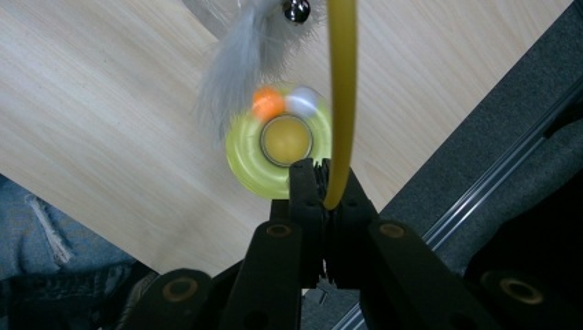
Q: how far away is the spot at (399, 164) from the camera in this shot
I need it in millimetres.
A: 355 millimetres
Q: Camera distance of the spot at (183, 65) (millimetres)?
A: 299 millimetres
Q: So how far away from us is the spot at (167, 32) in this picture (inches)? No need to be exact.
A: 11 inches
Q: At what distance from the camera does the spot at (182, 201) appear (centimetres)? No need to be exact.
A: 33 centimetres
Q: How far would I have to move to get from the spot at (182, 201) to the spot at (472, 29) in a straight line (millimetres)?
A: 375 millimetres
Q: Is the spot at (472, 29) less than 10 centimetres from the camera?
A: no
